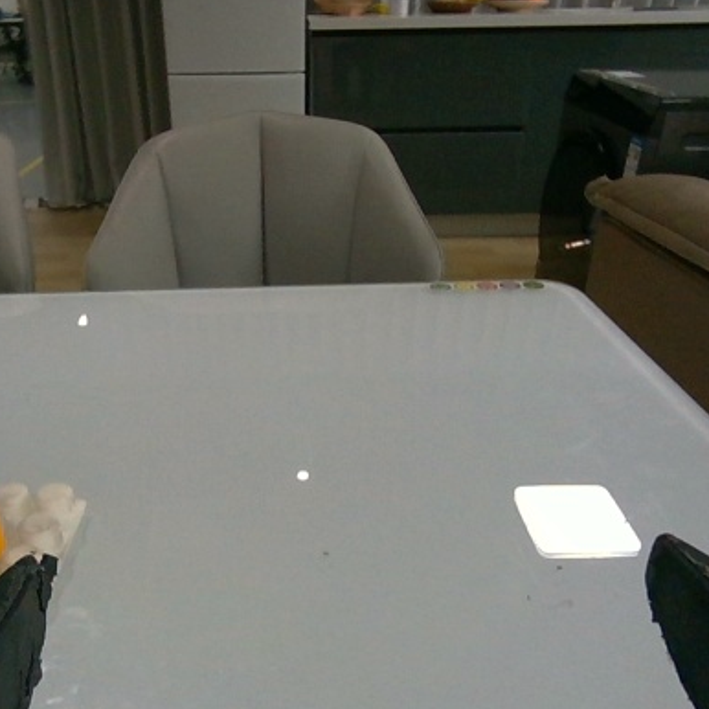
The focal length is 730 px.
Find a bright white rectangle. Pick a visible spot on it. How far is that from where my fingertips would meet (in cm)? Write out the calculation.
Where the fingertips would meet: at (313, 562), depth ≈ 10.0 cm
Bright white rectangle: at (572, 518), depth ≈ 51.4 cm
Forward = object depth - fingertip depth = 51.4 - 10.0 = 41.4 cm
Right of the fingertips ≈ 21.5 cm
Down from the fingertips ≈ 6.3 cm
Distance = √(forward² + right² + down²) = √(41.4² + 21.5² + 6.3²) = 47.1 cm
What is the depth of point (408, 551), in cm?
48.9
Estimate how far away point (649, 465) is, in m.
0.57
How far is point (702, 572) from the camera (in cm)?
8.7
